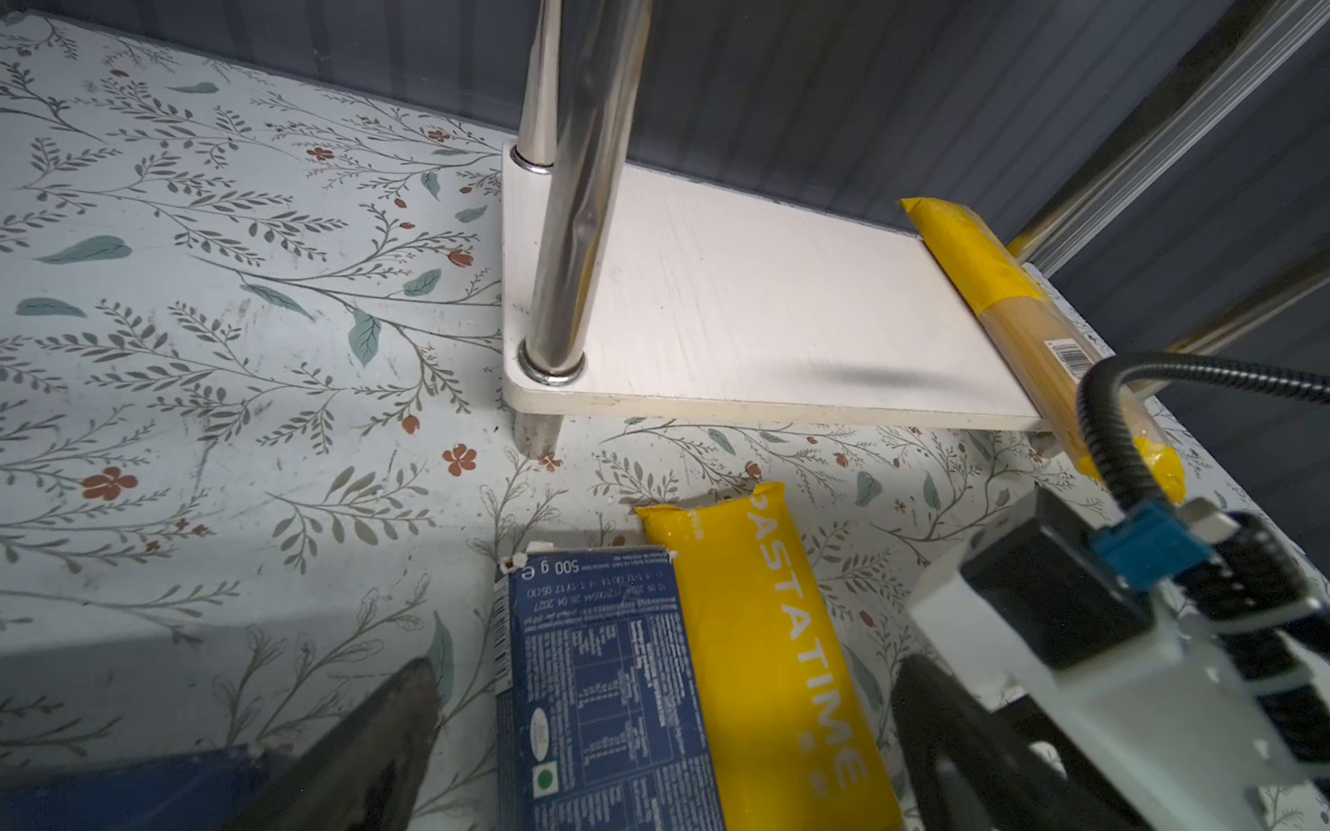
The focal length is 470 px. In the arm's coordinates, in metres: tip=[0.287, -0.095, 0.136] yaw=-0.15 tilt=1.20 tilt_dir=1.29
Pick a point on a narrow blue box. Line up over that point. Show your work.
Narrow blue box: pixel (603, 734)
Spot straight below the gripper: (581, 744)
Gap right in the image ≈ 0.007 m
Gap up in the image ≈ 0.004 m
Image right, in the arm's axes = (cos(yaw), sin(yaw)) = (cos(-0.15), sin(-0.15)) = (0.989, -0.149)
Image up, in the arm's axes = (-sin(yaw), cos(yaw)) = (0.149, 0.989)
Move = gap right * image right + gap up * image up = 0.007 * (0.989, -0.149) + 0.004 * (0.149, 0.989) = (0.008, 0.003) m
New position = tip + move = (0.287, -0.095) + (0.008, 0.003) = (0.295, -0.092) m
Length of the move = sqrt(0.008^2 + 0.003^2) = 0.009 m
Lined up already (within 0.02 m)? 0.009 < 0.02, so yes
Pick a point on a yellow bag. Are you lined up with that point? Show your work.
Yellow bag: pixel (801, 771)
Spot straight below the gripper: (581, 744)
Gap right in the image ≈ 0.090 m
Gap up in the image ≈ -0.004 m
Image right, in the arm's axes = (cos(yaw), sin(yaw)) = (cos(-0.15), sin(-0.15)) = (0.989, -0.149)
Image up, in the arm's axes = (-sin(yaw), cos(yaw)) = (0.149, 0.989)
Move = gap right * image right + gap up * image up = 0.090 * (0.989, -0.149) + (-0.004) * (0.149, 0.989) = (0.088, -0.017) m
New position = tip + move = (0.287, -0.095) + (0.088, -0.017) = (0.375, -0.112) m
Length of the move = sqrt(0.088^2 + (-0.017)^2) = 0.090 m
Lined up (within 0.02 m)? 0.090 >= 0.02, so no
